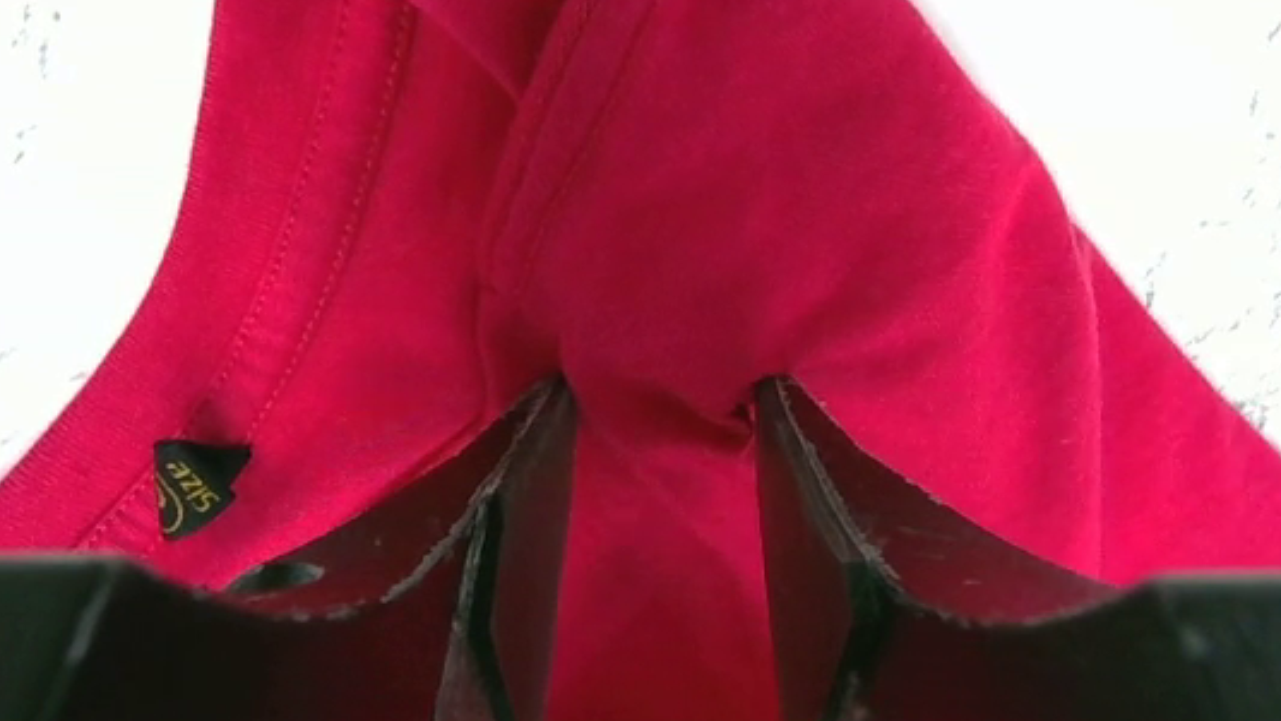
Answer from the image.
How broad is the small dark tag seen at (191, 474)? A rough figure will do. 1 cm
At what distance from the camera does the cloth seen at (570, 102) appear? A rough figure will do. 13 cm
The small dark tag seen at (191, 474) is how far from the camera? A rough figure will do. 14 cm
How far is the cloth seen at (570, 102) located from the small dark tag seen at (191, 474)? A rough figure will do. 8 cm
